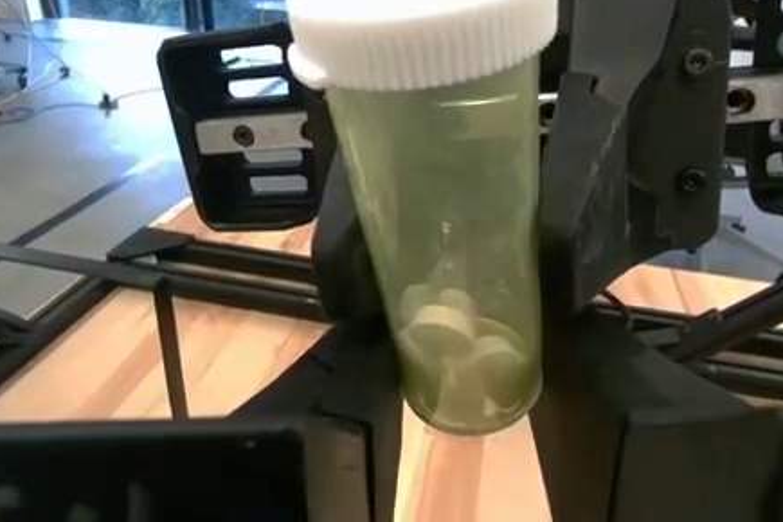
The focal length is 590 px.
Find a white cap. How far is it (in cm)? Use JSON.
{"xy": [423, 15], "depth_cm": 5.5}
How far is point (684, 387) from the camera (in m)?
0.064
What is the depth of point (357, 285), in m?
0.083
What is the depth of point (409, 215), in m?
0.069
